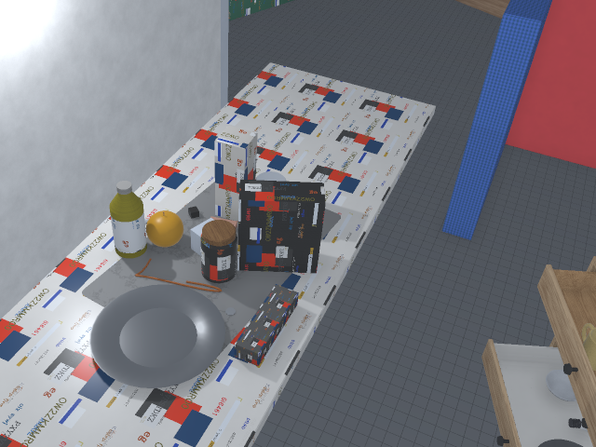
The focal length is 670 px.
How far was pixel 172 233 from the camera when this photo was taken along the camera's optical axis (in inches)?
55.68

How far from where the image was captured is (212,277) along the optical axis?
1369 millimetres

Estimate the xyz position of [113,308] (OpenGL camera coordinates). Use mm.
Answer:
(-360, -166, -1293)

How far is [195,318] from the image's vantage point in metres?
1.30

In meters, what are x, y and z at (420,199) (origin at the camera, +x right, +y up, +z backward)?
(0.524, 0.102, -2.895)

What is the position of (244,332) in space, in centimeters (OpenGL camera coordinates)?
(-9.9, -20.3, -124.3)

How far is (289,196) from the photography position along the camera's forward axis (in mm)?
1313

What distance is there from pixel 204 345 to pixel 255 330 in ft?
0.33

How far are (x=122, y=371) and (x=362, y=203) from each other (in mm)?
716

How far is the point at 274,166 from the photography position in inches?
67.67

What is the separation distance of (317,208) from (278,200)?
77 millimetres

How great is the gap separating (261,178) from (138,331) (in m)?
0.43

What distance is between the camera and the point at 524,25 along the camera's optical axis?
7.042ft

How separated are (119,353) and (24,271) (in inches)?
20.31

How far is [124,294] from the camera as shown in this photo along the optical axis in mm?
1320

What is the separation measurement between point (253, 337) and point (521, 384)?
1125 millimetres

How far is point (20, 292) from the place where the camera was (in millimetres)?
1609

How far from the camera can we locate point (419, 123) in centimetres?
193.1
